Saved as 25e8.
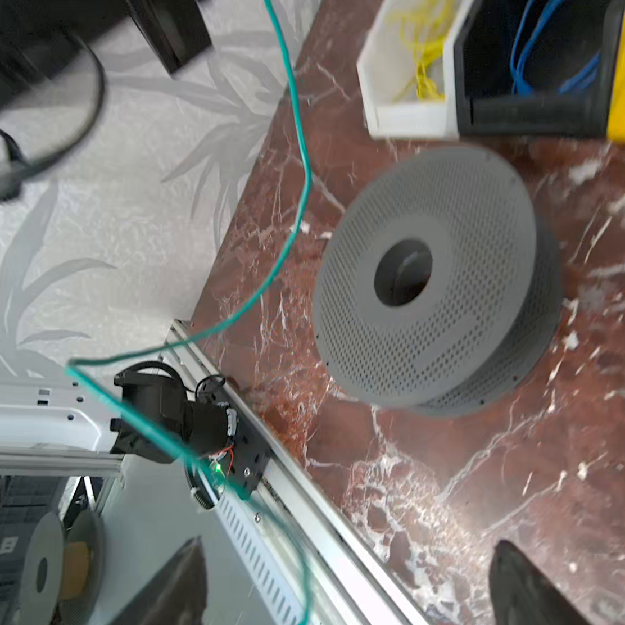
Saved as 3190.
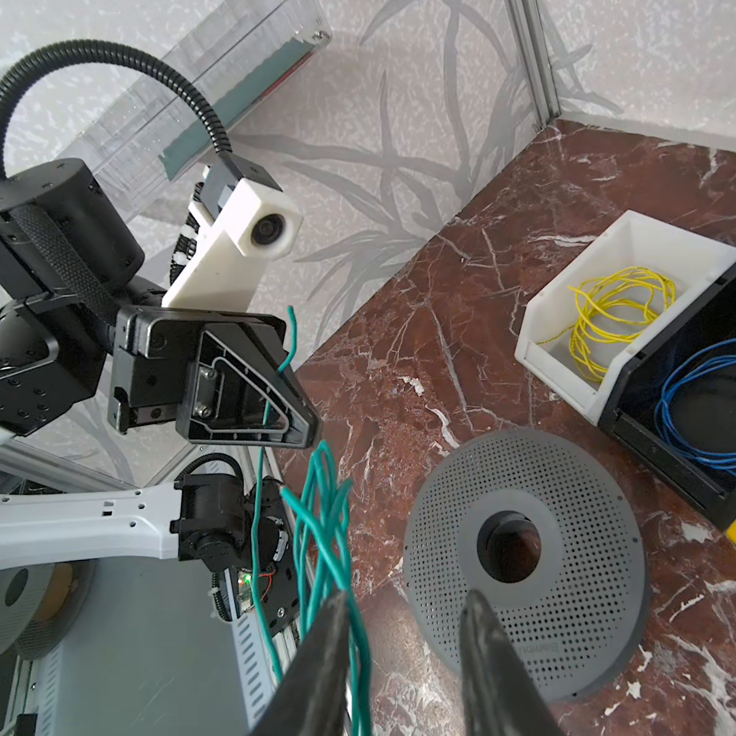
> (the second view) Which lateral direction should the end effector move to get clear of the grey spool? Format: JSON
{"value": "left"}
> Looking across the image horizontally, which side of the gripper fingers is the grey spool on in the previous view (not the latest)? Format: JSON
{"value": "right"}
